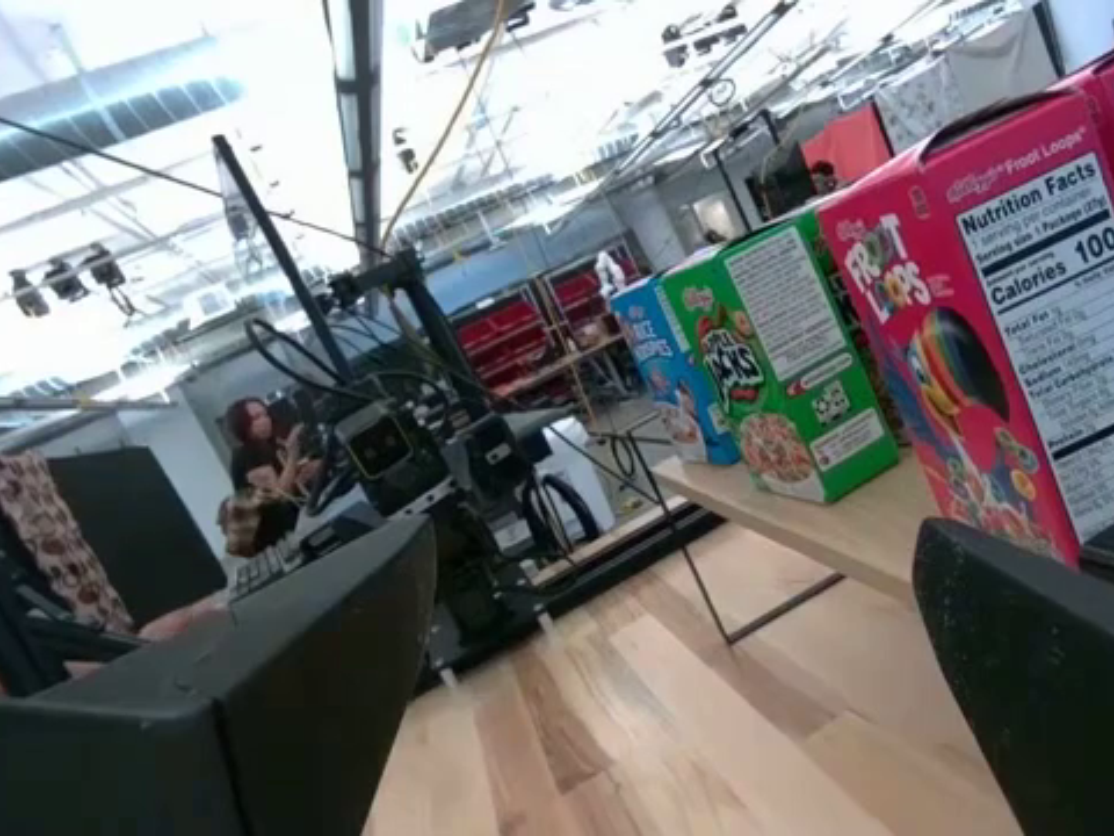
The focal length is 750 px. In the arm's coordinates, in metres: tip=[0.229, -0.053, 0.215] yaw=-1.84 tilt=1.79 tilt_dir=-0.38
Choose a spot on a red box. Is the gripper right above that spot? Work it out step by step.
Red box: at (980, 235)
Spot straight below the gripper: below the picture
Gap right in the picture ≈ 0.093 m
Gap up in the picture ≈ 0.073 m
Picture right, in the arm's axes = (cos(yaw), sin(yaw)) = (cos(-1.84), sin(-1.84)) = (-0.266, -0.964)
Picture up, in the arm's axes = (-sin(yaw), cos(yaw)) = (0.964, -0.266)
Move = gap right × picture right + gap up × picture up = 0.093 × (-0.266, -0.964) + 0.073 × (0.964, -0.266) = (0.046, -0.109) m
New position = tip + move = (0.229, -0.053) + (0.046, -0.109) = (0.275, -0.162) m
Distance to move = √(0.046² + (-0.109)²) = 0.118 m
Lined up (within 0.02 m)? 0.118 ≥ 0.02, so no
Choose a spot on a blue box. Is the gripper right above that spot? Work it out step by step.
Blue box: at (676, 379)
Spot straight below the gripper: below the picture
Gap right in the picture ≈ 0.029 m
Gap up in the picture ≈ 0.360 m
Picture right, in the arm's axes = (cos(yaw), sin(yaw)) = (cos(-1.84), sin(-1.84)) = (-0.266, -0.964)
Picture up, in the arm's axes = (-sin(yaw), cos(yaw)) = (0.964, -0.266)
Move = gap right × picture right + gap up × picture up = 0.029 × (-0.266, -0.964) + 0.360 × (0.964, -0.266) = (0.339, -0.124) m
New position = tip + move = (0.229, -0.053) + (0.339, -0.124) = (0.568, -0.177) m
Distance to move = √(0.339² + (-0.124)²) = 0.361 m
Lined up (within 0.02 m)? 0.361 ≥ 0.02, so no
